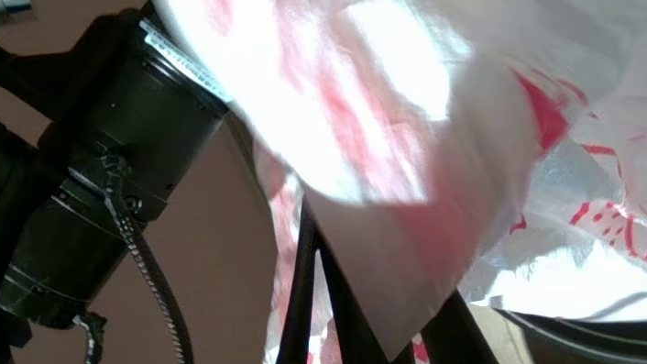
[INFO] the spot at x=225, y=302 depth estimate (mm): 869
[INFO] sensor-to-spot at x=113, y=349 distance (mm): 746
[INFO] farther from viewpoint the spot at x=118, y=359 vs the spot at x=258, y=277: spot at x=258, y=277
